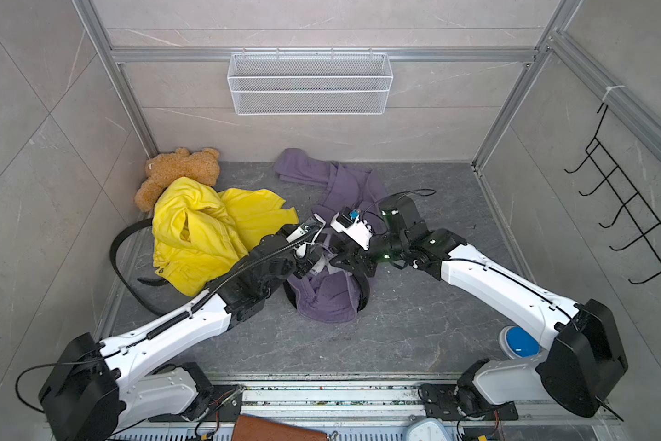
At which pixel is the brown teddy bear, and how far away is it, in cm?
(204, 166), 108.8 cm
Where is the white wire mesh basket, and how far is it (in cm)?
(267, 90), 95.1 cm
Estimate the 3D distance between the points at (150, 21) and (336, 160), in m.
0.693
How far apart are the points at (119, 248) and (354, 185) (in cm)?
76.7
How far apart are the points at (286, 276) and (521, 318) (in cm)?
38.1
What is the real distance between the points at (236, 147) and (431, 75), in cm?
68.5
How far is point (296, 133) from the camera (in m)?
1.165
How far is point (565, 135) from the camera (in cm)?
86.7
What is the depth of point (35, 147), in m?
0.697
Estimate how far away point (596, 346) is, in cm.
46.0
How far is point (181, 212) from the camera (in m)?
0.876
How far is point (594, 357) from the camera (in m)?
0.414
